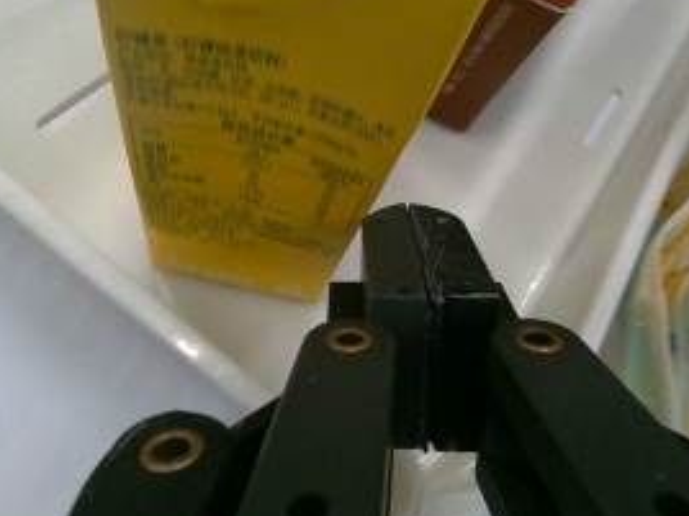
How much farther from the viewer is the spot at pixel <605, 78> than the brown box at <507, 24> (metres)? 0.067
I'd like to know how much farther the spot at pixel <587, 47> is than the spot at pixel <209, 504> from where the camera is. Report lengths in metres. 0.155
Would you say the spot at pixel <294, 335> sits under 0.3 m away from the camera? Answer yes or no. yes
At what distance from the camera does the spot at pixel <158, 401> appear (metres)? 0.127
